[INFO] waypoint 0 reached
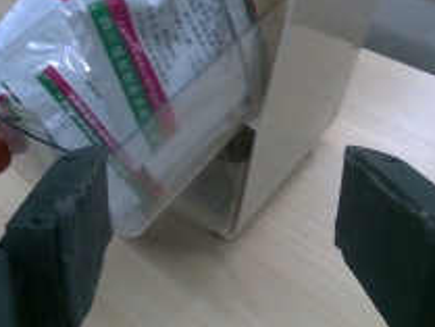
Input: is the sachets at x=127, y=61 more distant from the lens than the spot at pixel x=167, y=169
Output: No.
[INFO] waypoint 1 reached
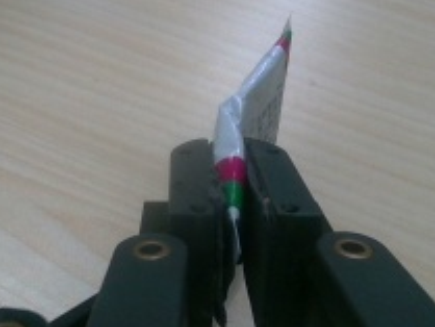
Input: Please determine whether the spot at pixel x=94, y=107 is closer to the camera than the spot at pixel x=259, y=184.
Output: No.
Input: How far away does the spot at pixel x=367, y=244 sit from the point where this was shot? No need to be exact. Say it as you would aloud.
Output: Seventy-three millimetres.
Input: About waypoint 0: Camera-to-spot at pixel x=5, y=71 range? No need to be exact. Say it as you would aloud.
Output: One hundred fifty-four millimetres.
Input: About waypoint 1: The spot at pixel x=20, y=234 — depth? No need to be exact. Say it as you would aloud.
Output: One hundred forty-three millimetres.
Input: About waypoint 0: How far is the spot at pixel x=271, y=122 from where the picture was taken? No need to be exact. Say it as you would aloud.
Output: Two hundred twenty-nine millimetres.
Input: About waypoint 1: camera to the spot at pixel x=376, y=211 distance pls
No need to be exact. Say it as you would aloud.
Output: One hundred seventy-eight millimetres.
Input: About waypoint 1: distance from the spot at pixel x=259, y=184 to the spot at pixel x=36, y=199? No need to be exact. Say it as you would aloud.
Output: Ninety-six millimetres.
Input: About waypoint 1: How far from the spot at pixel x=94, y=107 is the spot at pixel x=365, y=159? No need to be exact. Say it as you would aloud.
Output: One hundred fifteen millimetres.
